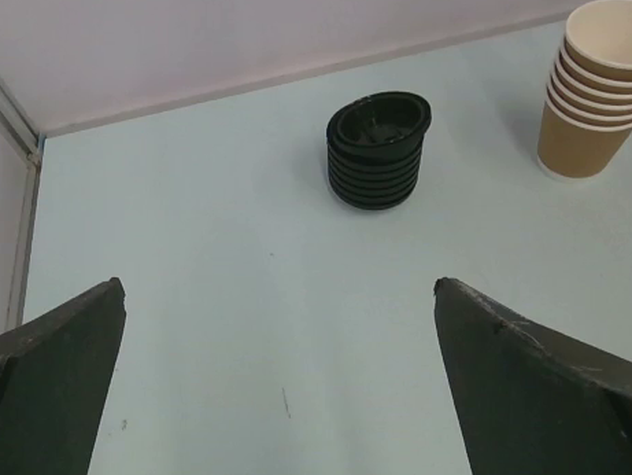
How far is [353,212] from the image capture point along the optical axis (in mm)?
547

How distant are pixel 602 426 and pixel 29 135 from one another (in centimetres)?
72.7

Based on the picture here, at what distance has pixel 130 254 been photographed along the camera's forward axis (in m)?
0.543

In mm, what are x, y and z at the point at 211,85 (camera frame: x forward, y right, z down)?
(678, -135, -195)

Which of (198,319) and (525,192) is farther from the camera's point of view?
(525,192)

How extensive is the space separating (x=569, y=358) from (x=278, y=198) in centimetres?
48.6

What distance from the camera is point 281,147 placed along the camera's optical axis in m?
0.606

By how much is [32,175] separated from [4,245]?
112mm

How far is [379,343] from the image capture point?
18.45 inches

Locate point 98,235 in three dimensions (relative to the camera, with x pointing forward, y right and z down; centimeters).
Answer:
(56.1, -23.4, -0.2)

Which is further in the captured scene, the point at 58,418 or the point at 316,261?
the point at 316,261

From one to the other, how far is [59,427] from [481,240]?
46.3 cm

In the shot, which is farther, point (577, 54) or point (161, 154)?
point (161, 154)

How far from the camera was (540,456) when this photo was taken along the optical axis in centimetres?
9.2

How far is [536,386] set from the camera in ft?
0.304

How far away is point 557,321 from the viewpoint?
0.467 m

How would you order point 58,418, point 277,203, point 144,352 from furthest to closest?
point 277,203
point 144,352
point 58,418

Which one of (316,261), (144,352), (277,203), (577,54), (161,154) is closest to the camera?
(577,54)

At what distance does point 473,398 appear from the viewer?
122 mm

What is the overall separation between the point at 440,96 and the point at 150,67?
13.77 inches

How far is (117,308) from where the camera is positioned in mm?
139

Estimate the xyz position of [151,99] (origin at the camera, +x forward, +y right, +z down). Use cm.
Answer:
(67.5, -21.3, -17.8)

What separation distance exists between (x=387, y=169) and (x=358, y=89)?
0.198 m
